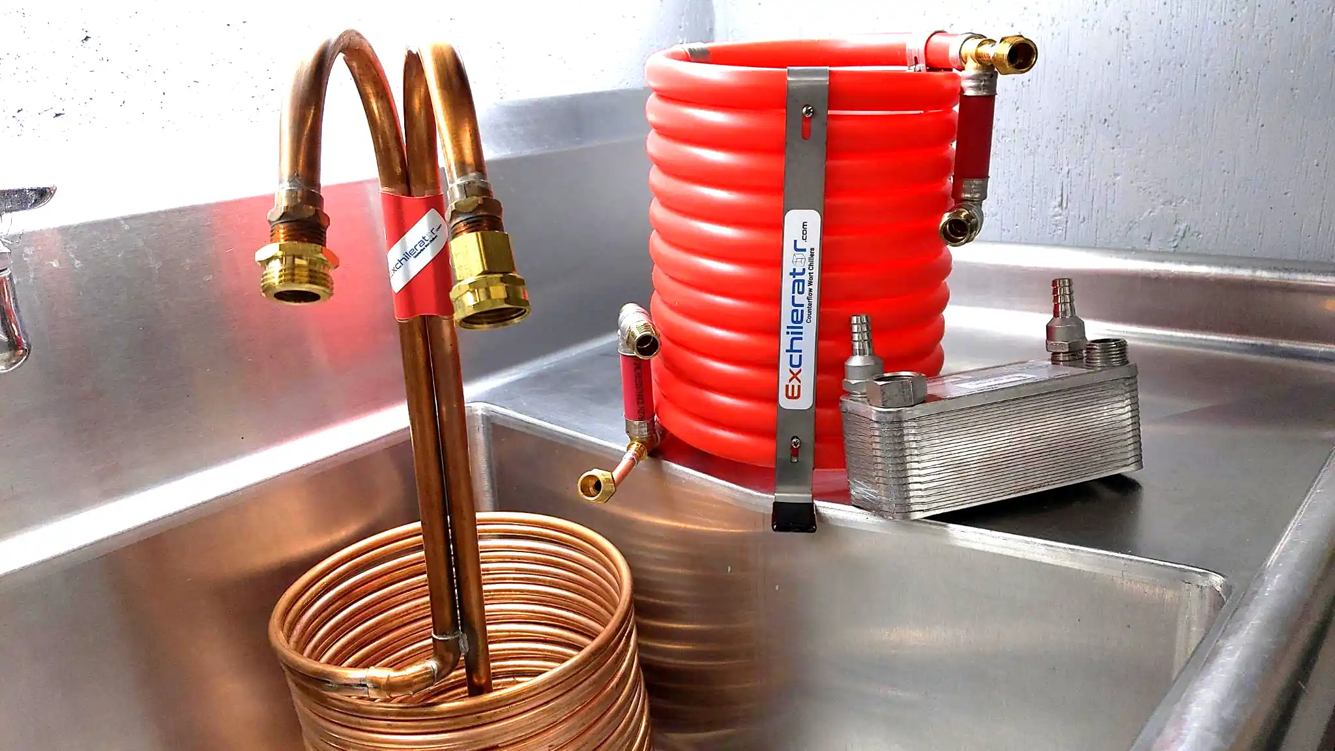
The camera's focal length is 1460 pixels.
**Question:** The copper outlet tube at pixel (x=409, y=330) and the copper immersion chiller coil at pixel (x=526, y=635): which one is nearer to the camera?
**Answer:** The copper outlet tube

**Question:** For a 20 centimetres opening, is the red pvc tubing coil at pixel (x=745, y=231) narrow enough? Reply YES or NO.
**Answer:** YES

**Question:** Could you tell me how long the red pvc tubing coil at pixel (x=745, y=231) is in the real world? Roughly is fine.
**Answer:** 25 centimetres

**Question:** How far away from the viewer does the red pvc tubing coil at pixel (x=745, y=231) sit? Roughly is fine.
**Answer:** 83 centimetres

